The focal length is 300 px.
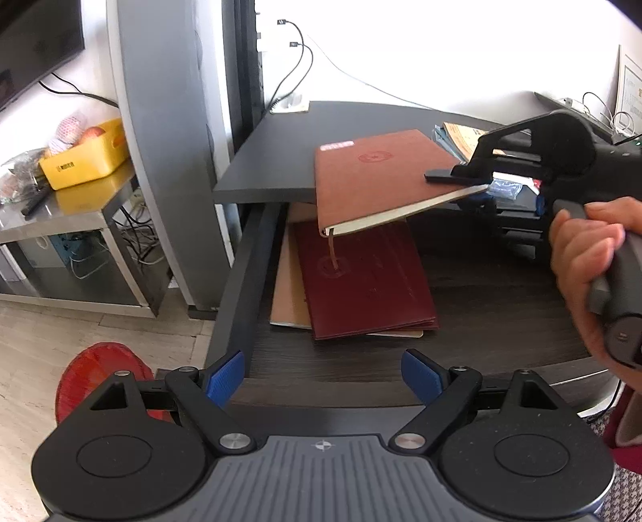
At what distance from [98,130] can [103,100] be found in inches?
6.25

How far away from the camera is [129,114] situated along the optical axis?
43.7 centimetres

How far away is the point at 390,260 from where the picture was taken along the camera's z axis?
404mm

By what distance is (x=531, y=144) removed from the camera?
0.441ft

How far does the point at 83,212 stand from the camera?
0.485 metres

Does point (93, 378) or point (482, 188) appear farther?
point (93, 378)

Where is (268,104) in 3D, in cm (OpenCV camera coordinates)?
(-12.4, -40.4, 57.6)

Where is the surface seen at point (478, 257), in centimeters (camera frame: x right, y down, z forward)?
(25.6, -4.6, 44.9)

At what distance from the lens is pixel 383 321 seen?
337mm

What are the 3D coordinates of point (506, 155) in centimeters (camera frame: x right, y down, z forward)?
(11.3, -8.0, 14.8)

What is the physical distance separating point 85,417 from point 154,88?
594 mm

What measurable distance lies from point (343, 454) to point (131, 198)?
1.046 metres

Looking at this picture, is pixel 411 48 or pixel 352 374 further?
pixel 411 48

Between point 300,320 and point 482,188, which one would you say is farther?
point 300,320

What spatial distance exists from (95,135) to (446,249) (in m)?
0.830

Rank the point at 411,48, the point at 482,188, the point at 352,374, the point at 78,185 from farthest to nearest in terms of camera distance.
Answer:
the point at 78,185, the point at 411,48, the point at 352,374, the point at 482,188

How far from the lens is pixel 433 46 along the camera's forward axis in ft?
1.627

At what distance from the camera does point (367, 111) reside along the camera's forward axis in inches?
22.23

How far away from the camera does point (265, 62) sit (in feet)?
1.677

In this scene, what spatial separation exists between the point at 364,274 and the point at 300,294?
0.280 ft

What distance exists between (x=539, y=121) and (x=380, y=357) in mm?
280

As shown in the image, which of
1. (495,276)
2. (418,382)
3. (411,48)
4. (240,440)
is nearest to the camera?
(240,440)

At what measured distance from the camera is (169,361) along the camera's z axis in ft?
2.672
